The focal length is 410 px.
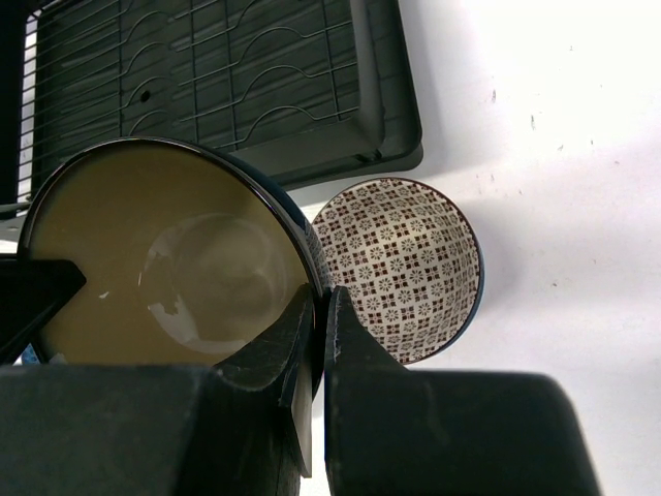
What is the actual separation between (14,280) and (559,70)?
355 millimetres

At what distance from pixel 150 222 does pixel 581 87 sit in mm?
307

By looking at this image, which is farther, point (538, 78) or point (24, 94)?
point (24, 94)

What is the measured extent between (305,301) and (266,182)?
0.141 feet

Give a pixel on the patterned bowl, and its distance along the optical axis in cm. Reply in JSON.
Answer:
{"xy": [403, 269], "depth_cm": 30.0}

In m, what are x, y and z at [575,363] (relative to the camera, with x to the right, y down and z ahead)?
(0.160, 0.079, 0.272)

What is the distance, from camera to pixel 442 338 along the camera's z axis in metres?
0.24

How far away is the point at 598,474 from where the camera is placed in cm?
25.8

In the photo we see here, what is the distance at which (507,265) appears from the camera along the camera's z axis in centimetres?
29.6

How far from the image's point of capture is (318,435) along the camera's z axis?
0.05 m

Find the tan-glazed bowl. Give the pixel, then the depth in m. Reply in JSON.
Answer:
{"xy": [165, 269], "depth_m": 0.188}

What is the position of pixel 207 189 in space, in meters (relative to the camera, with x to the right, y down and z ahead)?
(-0.054, -0.023, 0.165)

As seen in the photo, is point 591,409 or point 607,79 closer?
point 591,409

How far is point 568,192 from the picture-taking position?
11.37 inches

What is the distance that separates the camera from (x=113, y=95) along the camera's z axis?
0.44 m

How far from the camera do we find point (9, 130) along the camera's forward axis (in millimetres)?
430

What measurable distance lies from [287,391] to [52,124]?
0.54 meters

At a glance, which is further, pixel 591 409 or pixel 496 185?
pixel 496 185

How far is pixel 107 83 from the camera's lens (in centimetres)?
44.5
